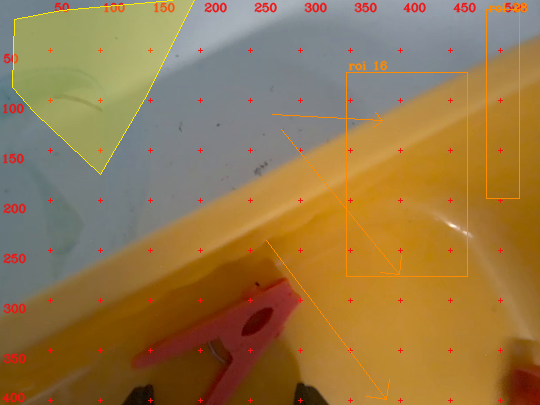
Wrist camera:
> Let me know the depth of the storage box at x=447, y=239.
11.3cm
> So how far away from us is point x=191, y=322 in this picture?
9.3cm
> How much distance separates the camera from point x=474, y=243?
11.5cm
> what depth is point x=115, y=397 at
8.5cm
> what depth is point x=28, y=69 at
9.7cm
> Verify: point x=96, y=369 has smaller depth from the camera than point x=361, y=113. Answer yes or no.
yes
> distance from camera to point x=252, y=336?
9.2cm
